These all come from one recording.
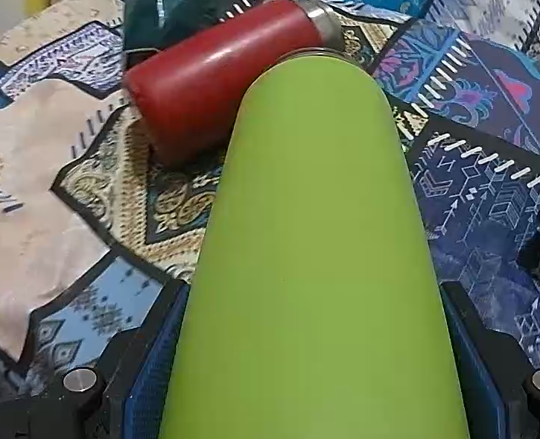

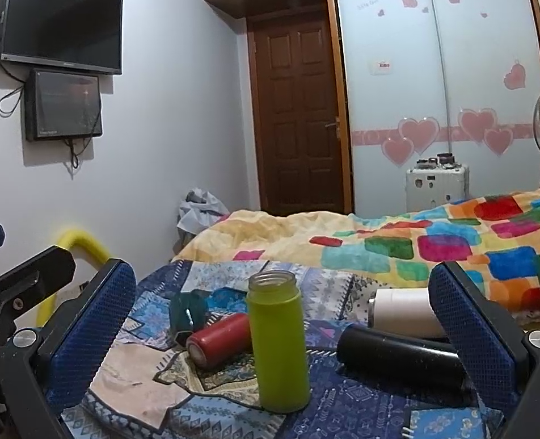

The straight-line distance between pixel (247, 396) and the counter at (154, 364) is 0.167 m.
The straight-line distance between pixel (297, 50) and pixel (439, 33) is 1.337 m.
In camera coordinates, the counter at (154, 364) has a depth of 0.506 m.
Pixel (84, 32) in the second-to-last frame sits 0.534 m from the camera.
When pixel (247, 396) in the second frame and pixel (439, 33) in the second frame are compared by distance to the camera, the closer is pixel (247, 396) in the second frame.
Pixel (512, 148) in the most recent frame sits 1.917 m from the camera.
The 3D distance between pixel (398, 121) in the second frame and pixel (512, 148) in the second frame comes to 0.836 m.
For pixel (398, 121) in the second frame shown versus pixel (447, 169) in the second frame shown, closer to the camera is pixel (447, 169) in the second frame shown.
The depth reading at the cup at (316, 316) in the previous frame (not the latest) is 0.081 m.
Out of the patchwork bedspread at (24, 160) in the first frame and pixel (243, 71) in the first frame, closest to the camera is pixel (243, 71) in the first frame.
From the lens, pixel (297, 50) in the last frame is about 2.852 m away.
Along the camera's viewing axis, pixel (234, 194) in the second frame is 3.021 m out.
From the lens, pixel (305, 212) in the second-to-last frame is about 0.099 m away.
